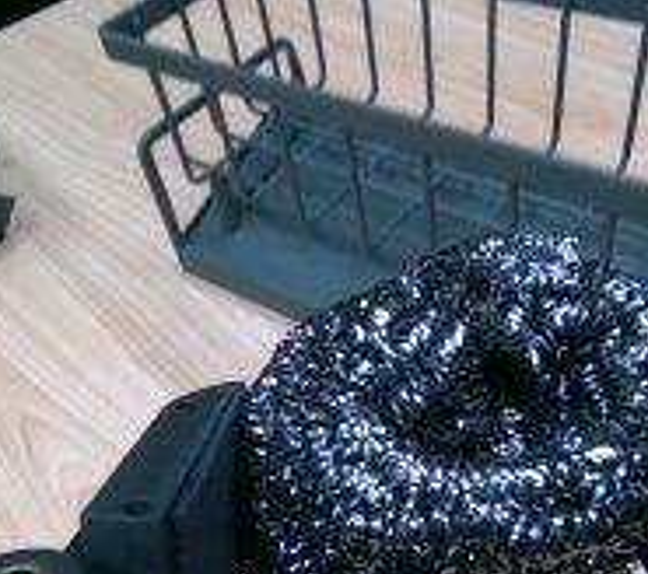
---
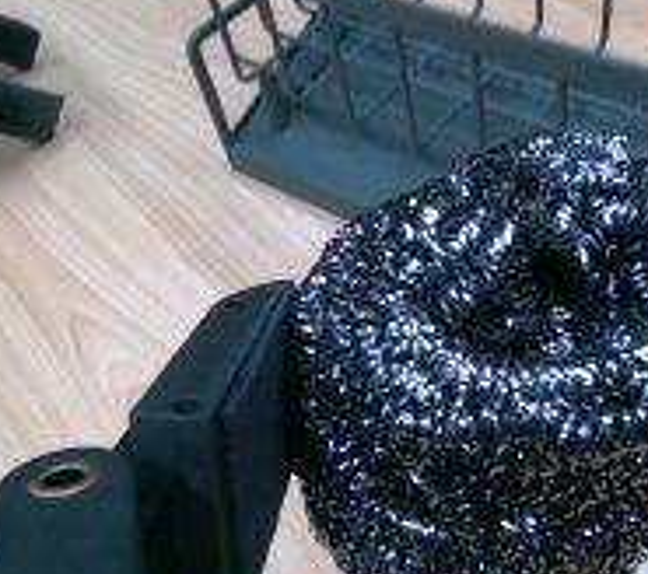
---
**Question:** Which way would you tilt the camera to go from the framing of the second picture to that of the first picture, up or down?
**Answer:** Up

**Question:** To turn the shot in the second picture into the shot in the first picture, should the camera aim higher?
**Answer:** Yes

